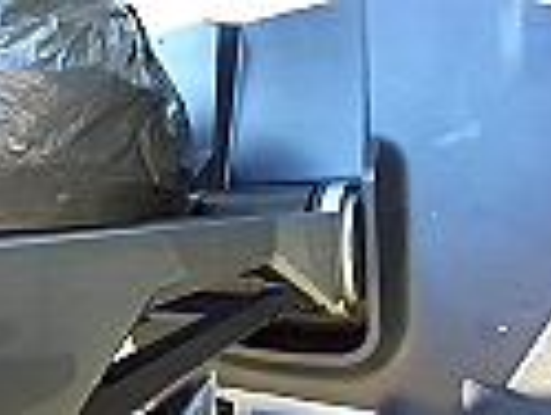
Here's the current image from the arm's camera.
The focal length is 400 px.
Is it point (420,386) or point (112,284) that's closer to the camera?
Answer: Point (112,284).
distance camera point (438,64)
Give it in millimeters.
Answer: 399 millimeters.
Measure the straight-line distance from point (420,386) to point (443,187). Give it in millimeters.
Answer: 196 millimeters.
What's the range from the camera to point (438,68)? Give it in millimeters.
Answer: 399 millimeters.
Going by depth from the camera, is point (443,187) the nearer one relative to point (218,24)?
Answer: Yes.
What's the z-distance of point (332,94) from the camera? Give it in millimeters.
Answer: 463 millimeters.
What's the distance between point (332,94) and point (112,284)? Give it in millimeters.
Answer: 373 millimeters.
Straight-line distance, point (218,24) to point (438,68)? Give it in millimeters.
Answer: 303 millimeters.
